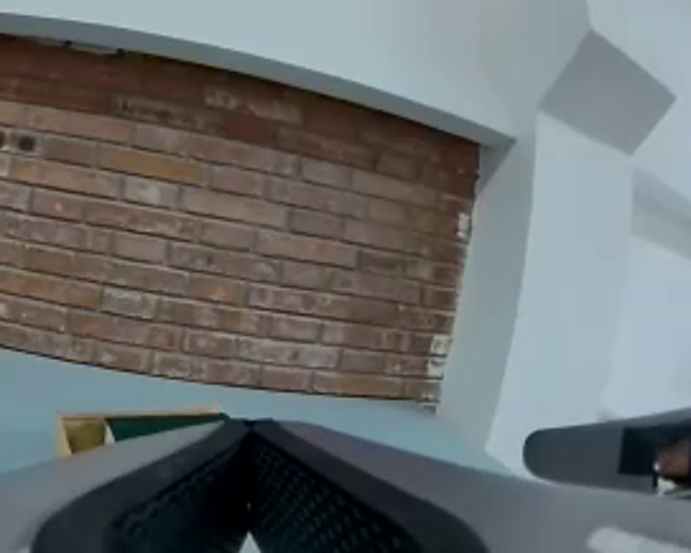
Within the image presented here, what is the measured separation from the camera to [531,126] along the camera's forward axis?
0.84m

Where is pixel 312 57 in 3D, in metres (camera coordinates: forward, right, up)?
(0.666, -0.050, 0.417)

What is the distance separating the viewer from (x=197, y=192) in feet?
2.41

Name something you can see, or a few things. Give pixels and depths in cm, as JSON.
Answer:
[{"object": "holder", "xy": [116, 429], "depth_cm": 38.0}]

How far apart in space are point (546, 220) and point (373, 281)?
1.376 ft

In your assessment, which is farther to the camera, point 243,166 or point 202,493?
point 243,166

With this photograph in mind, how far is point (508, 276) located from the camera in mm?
882

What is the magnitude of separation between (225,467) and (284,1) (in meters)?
0.79

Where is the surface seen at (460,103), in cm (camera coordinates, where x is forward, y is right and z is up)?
(80.7, 26.3, 37.3)

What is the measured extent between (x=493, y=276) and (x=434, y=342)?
221 mm

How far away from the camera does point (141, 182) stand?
68.8 cm

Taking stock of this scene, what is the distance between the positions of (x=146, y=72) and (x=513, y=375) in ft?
3.39

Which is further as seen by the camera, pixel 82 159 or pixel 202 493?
pixel 82 159

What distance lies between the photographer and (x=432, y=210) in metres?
0.96

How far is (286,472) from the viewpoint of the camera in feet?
0.31

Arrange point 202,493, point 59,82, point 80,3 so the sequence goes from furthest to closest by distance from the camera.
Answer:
1. point 59,82
2. point 80,3
3. point 202,493

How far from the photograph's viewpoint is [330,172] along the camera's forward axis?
2.770 ft

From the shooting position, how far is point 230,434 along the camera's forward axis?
0.332 feet
